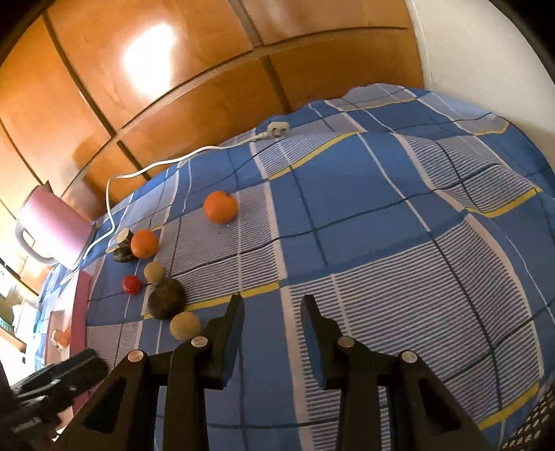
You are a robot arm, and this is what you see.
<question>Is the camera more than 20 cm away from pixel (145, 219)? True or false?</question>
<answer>true</answer>
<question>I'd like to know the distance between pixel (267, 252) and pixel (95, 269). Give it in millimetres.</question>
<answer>roughly 372 mm</answer>
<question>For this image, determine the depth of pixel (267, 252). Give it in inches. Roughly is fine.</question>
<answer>roughly 8 in</answer>
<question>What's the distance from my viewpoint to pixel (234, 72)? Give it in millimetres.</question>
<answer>roughly 357 mm</answer>
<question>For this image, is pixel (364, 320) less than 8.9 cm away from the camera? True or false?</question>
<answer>false</answer>
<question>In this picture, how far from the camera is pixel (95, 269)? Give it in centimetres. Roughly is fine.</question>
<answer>roughly 31 cm</answer>
